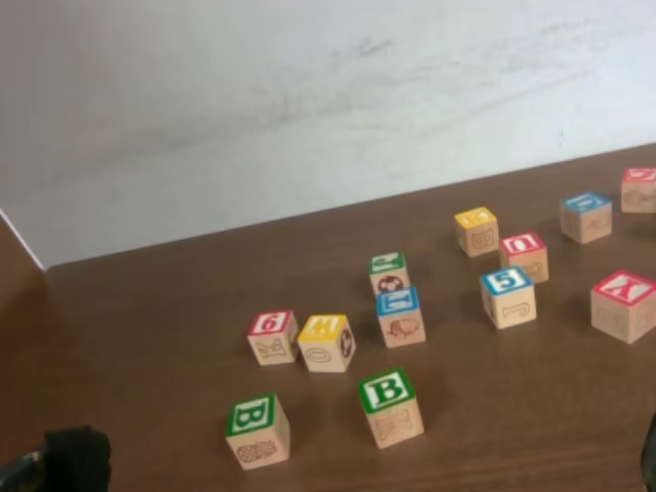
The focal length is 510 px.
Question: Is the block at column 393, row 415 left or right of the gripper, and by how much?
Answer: right: 1.9 centimetres

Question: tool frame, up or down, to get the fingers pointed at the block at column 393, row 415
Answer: down

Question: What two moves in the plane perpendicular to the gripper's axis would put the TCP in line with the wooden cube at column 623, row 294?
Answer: right: 16.8 centimetres; down: 8.5 centimetres

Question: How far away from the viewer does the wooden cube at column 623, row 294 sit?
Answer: 32.5 centimetres

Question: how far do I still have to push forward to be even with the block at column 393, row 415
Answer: 15.8 centimetres

